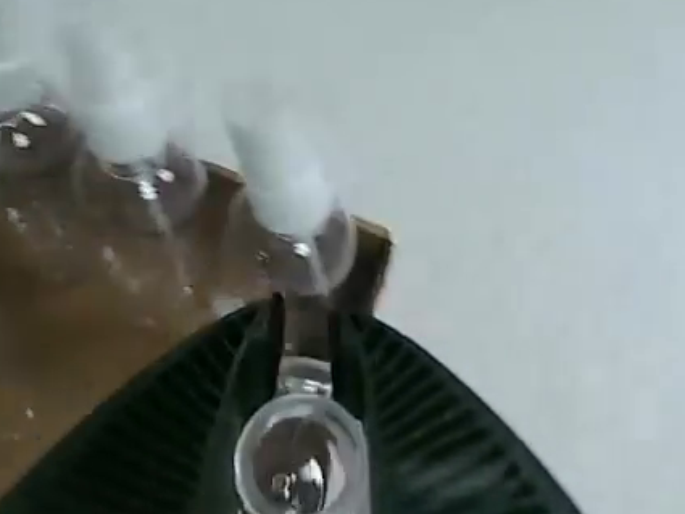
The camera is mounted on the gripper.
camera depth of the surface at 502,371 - 320 millimetres
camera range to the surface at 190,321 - 320 millimetres
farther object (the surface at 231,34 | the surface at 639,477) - The surface at 231,34
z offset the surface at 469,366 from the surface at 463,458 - 222 millimetres
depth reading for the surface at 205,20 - 398 millimetres
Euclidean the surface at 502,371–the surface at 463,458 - 231 millimetres
